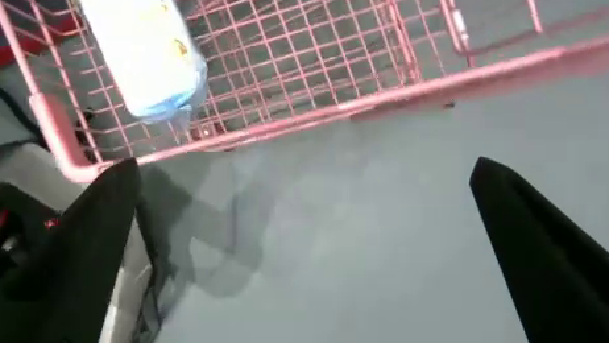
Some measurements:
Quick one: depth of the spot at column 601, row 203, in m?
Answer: Depth: 1.135 m.
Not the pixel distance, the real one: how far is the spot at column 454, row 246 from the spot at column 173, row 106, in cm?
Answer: Roughly 93.0 cm.
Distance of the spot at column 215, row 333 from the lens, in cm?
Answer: I'd estimate 110.4 cm.
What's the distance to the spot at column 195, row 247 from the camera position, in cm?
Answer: 106.7 cm.
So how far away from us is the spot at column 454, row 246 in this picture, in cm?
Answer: I'd say 111.7 cm.
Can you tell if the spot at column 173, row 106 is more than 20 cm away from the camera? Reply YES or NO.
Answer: YES.
